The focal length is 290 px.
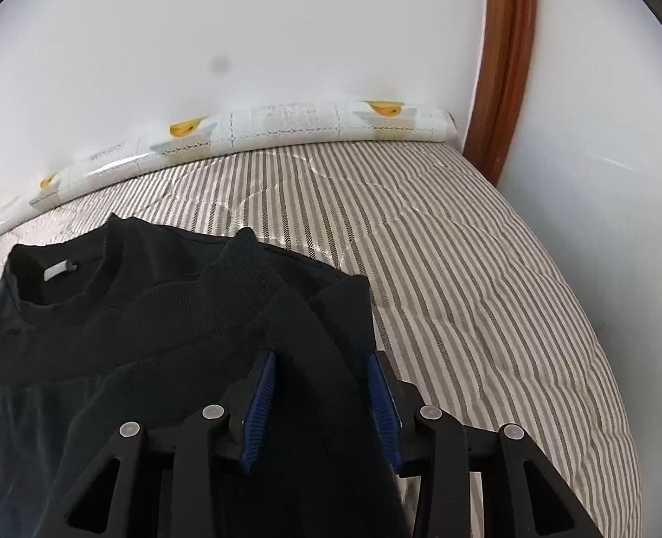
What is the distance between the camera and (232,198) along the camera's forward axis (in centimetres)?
23.8

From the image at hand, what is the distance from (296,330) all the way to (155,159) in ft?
0.963

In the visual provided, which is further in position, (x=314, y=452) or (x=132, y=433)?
(x=314, y=452)

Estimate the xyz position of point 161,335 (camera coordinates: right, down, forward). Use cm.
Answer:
(-9.2, 3.5, 13.2)

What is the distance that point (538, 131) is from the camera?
11.26 inches

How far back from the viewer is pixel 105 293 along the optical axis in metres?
0.156

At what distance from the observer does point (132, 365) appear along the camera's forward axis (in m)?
0.120

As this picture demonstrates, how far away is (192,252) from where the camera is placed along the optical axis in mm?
188

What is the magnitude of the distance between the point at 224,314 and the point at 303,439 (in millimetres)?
74

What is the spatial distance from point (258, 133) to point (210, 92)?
0.273ft

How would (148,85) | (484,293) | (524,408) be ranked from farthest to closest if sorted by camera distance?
(148,85) > (484,293) > (524,408)

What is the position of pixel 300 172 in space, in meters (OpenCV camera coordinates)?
(-0.029, -0.094, 0.266)

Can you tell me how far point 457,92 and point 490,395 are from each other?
39.7cm

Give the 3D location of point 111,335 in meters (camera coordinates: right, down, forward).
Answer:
(-0.132, 0.039, 0.131)

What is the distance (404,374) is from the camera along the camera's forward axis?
141mm

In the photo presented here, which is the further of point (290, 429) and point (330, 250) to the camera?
point (330, 250)

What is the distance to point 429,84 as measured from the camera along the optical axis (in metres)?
0.318

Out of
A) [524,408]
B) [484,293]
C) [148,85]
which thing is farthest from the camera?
[148,85]

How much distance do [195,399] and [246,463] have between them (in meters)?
0.075

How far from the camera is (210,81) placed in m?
0.260

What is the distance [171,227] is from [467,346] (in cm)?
23.5

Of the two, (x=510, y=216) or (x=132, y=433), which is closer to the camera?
(x=132, y=433)

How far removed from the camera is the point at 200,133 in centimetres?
28.2
